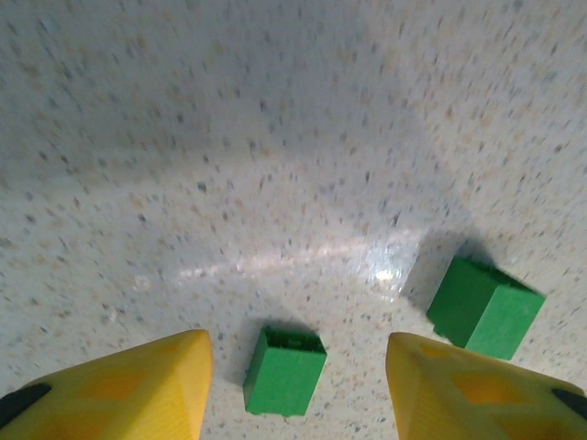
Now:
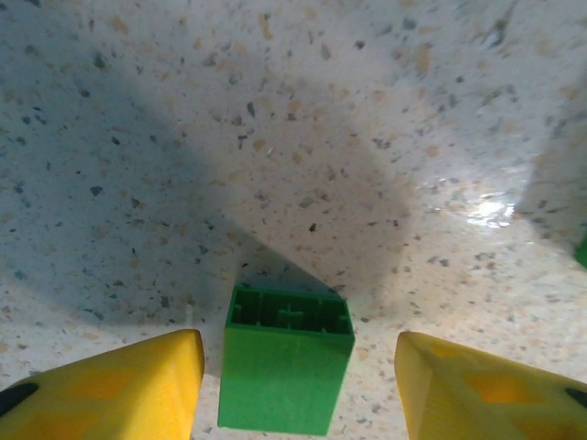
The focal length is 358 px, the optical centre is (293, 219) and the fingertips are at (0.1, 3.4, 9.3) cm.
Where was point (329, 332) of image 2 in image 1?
[315, 352]
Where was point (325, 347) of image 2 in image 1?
[312, 360]
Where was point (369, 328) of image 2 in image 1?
[329, 353]
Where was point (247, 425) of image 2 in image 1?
[263, 409]
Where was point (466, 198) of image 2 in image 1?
[380, 286]
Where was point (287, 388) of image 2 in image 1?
[289, 385]
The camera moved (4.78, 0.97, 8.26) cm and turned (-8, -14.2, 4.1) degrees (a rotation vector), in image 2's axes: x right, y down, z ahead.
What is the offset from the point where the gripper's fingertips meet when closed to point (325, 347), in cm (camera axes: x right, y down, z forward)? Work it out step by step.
In image 1: (312, 360)
Lens distortion: small
With the camera's turn undone = (312, 360) rotated by (8, 14.2, -4.1) degrees = (410, 305)
Shift in x = 410 - 325 = 85 px
Pixels from centre = 410 - 293 = 117 px
Depth = (focal length × move right - pixels from centre × move ahead) / shift = (358 × 4.78 - 117 × 8.26) / 85 = (1711.24 - 966.42) / 85 = 744.82 / 85 = 8.8 cm
Right of the camera = (x - centre x) × depth / focal length = (325 - 293) × 8.8 / 358 = 0.8 cm
Down from the camera = (y - centre y) × depth / focal length = (347 - 219) × 8.8 / 358 = 3.1 cm
From the fingertips = (right, down, depth) - fingertips = (0.8, 3.1, 8.8) - (0.1, 3.4, 9.3) = (0.7, -0.3, -0.5) cm
If I closed now, would that point be between the fingertips? yes
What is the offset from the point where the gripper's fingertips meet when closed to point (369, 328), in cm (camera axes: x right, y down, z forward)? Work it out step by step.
In image 1: (329, 353)
Lens distortion: small
With the camera's turn undone = (329, 353) rotated by (8, 14.2, -4.1) degrees = (428, 298)
Shift in x = 428 - 369 = 59 px
Pixels from centre = 428 - 293 = 135 px
Depth = (focal length × move right - pixels from centre × move ahead) / shift = (358 × 4.78 - 135 × 8.26) / 59 = (1711.24 - 1115.1) / 59 = 596.14 / 59 = 10.1 cm
Right of the camera = (x - centre x) × depth / focal length = (369 - 293) × 10.1 / 358 = 2.1 cm
Down from the camera = (y - centre y) × depth / focal length = (328 - 219) × 10.1 / 358 = 3.1 cm
From the fingertips = (right, down, depth) - fingertips = (2.1, 3.1, 10.1) - (0.1, 3.4, 9.3) = (2.0, -0.3, 0.8) cm
If I closed now, would that point be between the fingertips? maybe
